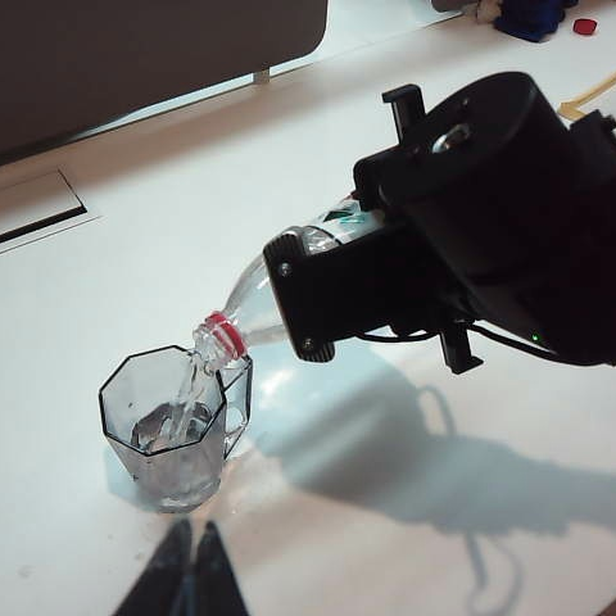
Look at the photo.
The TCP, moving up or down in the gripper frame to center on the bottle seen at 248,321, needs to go 4 inches down.
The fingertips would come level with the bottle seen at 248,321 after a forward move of 9 inches.
